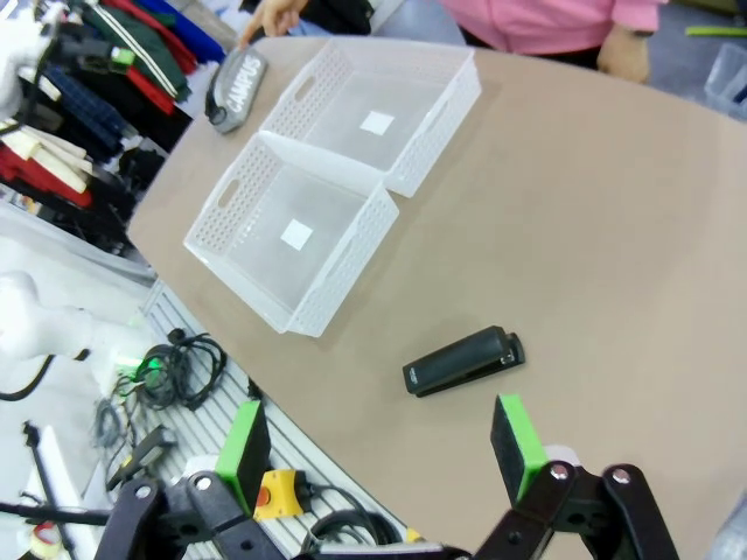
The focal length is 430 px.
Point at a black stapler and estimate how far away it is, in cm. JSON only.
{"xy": [462, 361], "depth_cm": 38.4}
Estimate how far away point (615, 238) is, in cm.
39.4
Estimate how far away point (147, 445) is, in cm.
76.4
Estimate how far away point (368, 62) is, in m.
0.63
